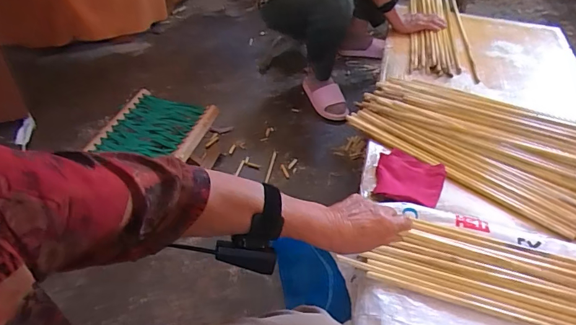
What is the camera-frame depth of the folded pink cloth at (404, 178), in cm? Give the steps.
Opposite edges: (375, 169), (442, 189)
True size across the line of sight ≈ 13.7 cm
Size in the image = √((442 − 375)² + (189 − 169)²) = 70 px
Focal length ≈ 410 px
Depth = focal length × true size ÷ size in the image = 410 × 13.7 ÷ 70 = 80.2 cm
